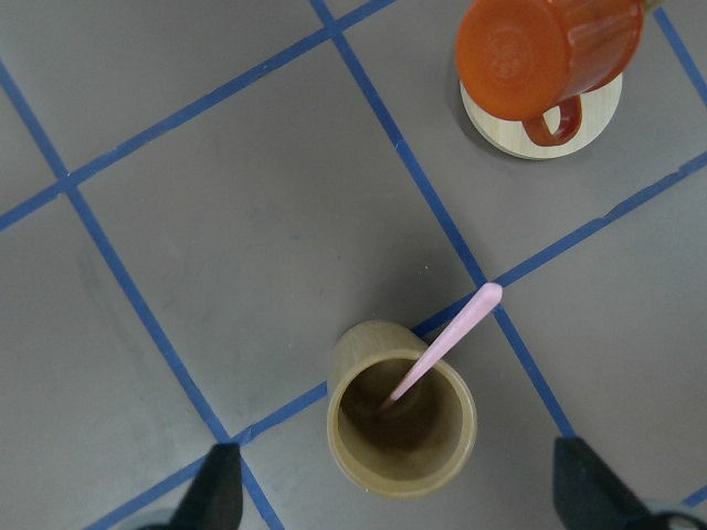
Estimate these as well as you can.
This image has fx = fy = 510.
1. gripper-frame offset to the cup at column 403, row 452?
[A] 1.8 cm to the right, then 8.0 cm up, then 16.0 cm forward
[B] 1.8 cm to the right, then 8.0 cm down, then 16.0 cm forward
[B] 1.8 cm to the right, then 8.0 cm down, then 16.0 cm forward
